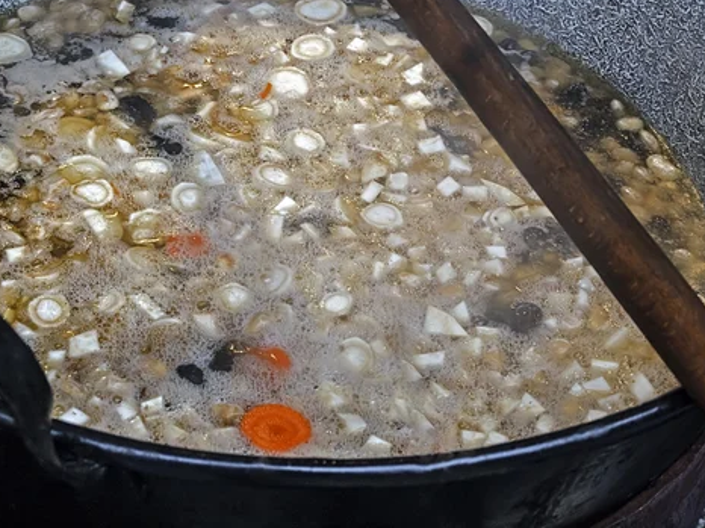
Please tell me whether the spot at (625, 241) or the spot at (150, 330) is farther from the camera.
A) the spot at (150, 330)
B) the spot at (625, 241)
A

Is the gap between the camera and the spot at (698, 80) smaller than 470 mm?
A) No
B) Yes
A

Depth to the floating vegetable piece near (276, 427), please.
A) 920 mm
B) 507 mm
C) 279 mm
A

